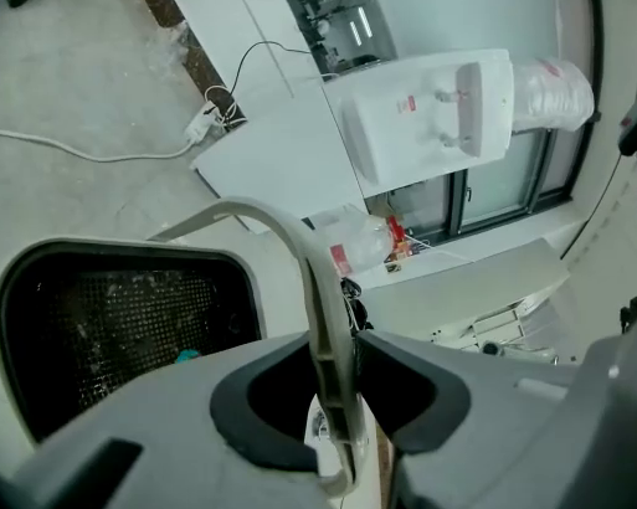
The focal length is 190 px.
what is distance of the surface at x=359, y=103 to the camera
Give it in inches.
Around 11.9 inches.
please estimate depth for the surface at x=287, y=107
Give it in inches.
Its depth is about 12.6 inches.
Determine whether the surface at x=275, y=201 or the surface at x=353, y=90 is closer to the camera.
The surface at x=353, y=90 is in front.
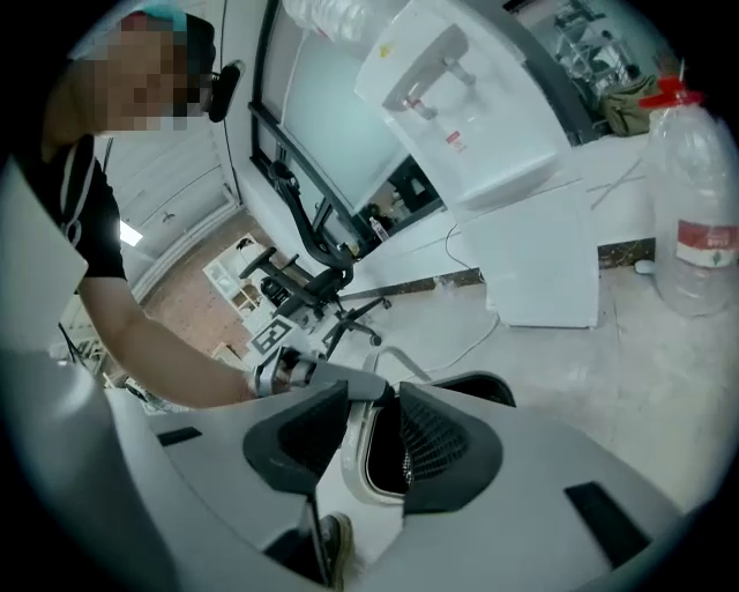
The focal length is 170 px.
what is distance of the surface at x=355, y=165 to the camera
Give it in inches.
Around 46.9 inches.
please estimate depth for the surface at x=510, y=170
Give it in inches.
Its depth is about 9.1 inches.
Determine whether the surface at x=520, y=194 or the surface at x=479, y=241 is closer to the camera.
The surface at x=520, y=194 is in front.
